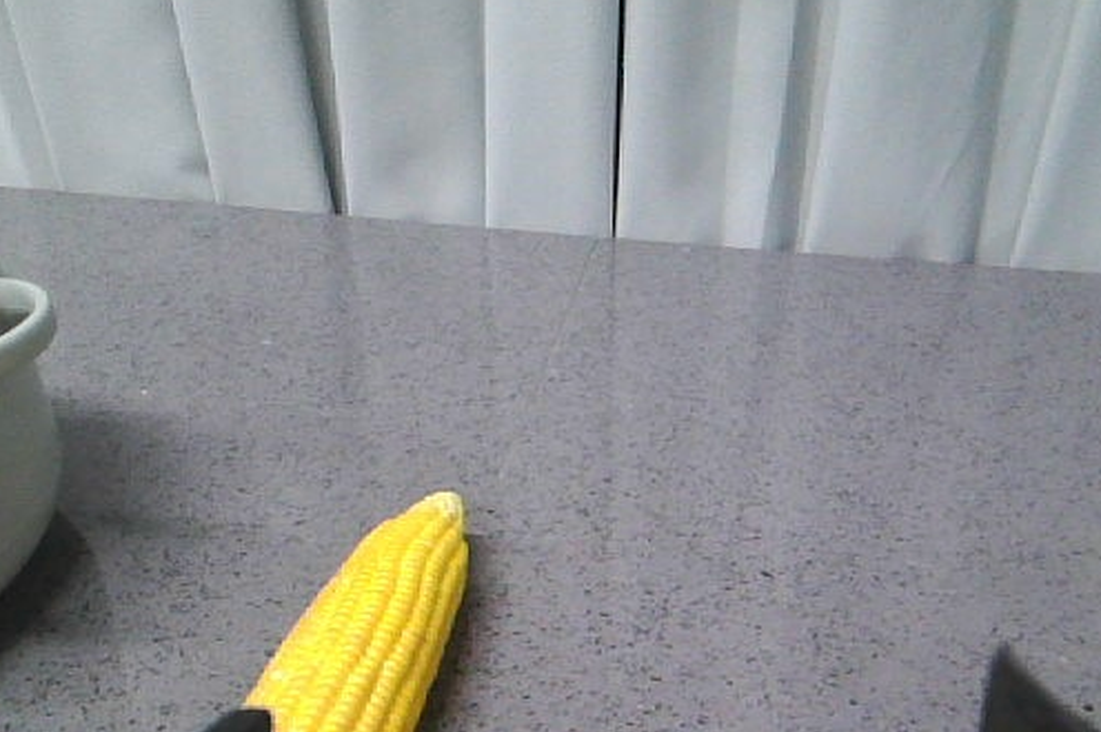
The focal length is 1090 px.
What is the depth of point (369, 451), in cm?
51.9
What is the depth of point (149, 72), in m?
0.750
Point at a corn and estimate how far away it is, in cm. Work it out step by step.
Location: (345, 682)
Endpoints: (277, 652), (421, 711)
Size in the image = sqrt((421 - 277)^2 + (711 - 652)^2) = 156 px
Real size: about 4.8 cm
Depth = focal length * real size / size in the image = 1090 * 4.8 / 156 = 33.5 cm
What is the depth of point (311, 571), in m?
0.442
